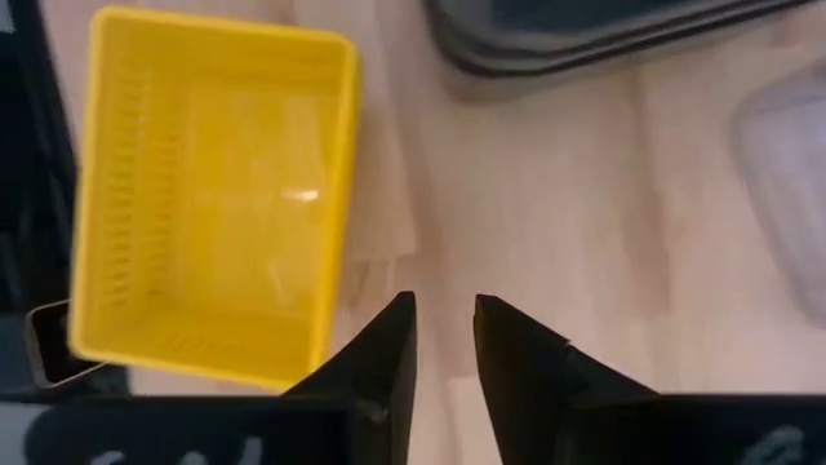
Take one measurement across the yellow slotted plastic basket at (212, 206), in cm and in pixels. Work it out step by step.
Physical size ≈ 11.8 cm
Edges: (81, 186), (346, 214)
Size in pixels = √((346 - 81)² + (214 - 186)²) = 266 px
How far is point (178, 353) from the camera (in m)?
0.19
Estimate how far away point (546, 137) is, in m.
0.24
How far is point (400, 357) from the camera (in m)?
0.07
